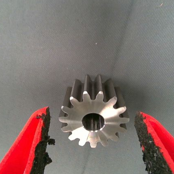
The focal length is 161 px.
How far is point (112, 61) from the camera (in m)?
0.126
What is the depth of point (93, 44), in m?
0.122
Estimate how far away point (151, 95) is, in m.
0.136
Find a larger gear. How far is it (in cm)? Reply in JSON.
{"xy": [93, 117], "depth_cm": 11.1}
